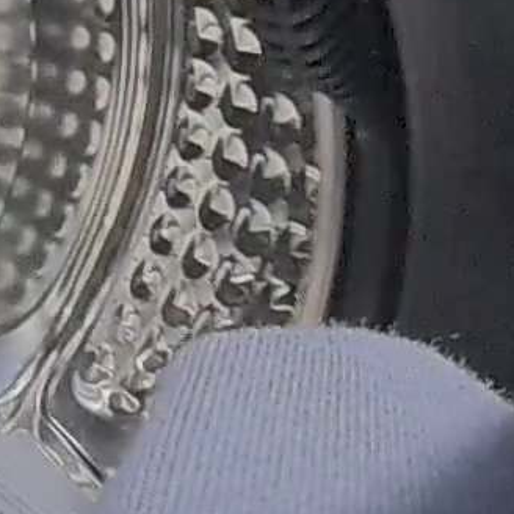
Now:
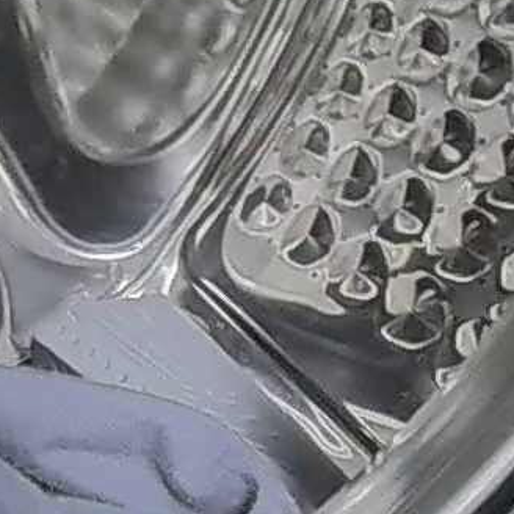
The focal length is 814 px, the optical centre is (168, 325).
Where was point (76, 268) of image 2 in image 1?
out of view
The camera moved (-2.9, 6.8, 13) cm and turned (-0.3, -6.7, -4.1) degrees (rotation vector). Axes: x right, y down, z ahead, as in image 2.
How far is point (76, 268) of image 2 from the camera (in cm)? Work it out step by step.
Match in image 1: out of view, so can't triangulate
Depth by eye ≈ 33.9 cm
